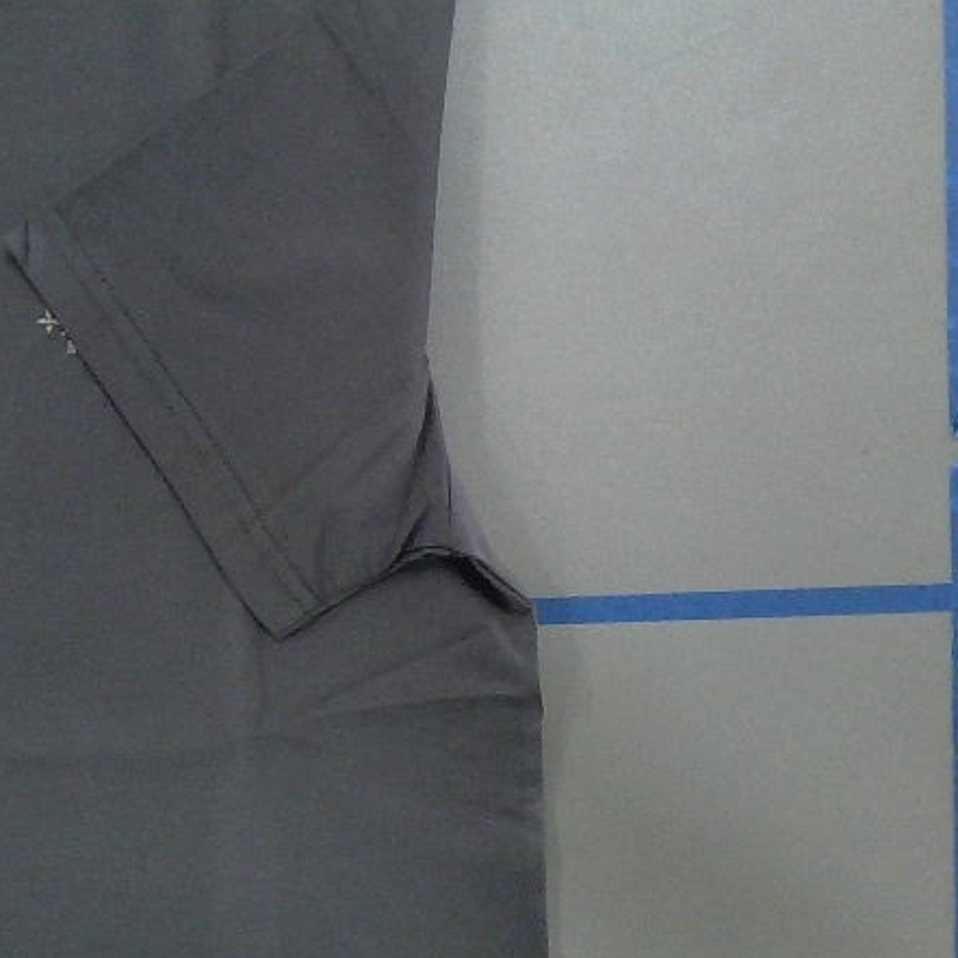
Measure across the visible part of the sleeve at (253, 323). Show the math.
True size: about 19.8 cm
Edge pixels: (222, 76), (293, 631)
Size in the image = sqrt((293 - 222)^2 + (631 - 76)^2) = 560 px
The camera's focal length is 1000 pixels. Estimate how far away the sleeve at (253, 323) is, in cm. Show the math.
Depth = focal length * true size / size in the image = 1000 * 19.8 / 560 = 35.4 cm
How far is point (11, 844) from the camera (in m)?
0.367
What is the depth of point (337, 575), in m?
0.355
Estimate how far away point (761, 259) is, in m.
0.349
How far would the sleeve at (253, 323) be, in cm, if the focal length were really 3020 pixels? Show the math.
Depth = focal length * true size / size in the image = 3020 * 19.8 / 560 = 106.8 cm
